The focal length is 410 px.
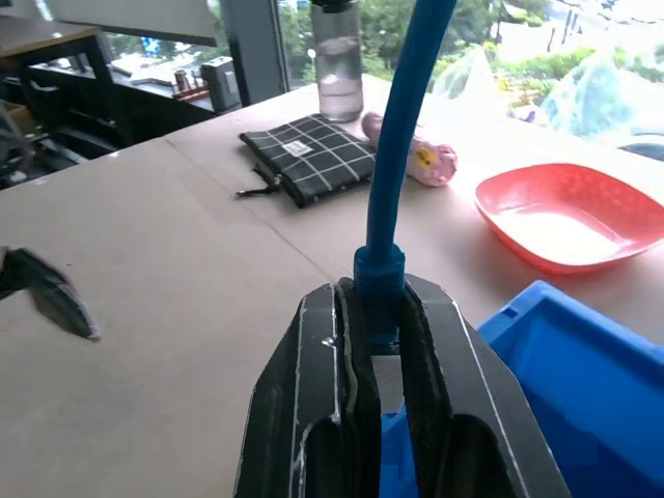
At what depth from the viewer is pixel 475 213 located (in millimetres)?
447

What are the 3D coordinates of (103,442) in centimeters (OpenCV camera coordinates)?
(-15.1, 13.1, 27.4)

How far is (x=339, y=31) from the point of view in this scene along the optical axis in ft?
1.788

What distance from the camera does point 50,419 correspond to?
29.1cm

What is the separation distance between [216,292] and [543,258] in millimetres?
296

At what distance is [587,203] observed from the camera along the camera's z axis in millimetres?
434

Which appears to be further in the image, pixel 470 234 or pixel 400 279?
pixel 470 234

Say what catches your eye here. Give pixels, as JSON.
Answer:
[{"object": "cable", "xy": [399, 156]}]

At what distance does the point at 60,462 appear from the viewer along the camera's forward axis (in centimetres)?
26.7

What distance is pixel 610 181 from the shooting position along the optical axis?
16.95 inches

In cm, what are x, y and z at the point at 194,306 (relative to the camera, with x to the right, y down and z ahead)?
(-12.1, 5.3, 37.4)

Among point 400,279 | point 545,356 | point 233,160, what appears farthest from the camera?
point 233,160

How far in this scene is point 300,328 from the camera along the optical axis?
7.4cm

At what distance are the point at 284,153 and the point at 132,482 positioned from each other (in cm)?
41.7

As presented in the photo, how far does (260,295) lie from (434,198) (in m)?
0.232

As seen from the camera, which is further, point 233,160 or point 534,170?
point 233,160

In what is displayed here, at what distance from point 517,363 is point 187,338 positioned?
0.250 metres

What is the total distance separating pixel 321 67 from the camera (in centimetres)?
55.8
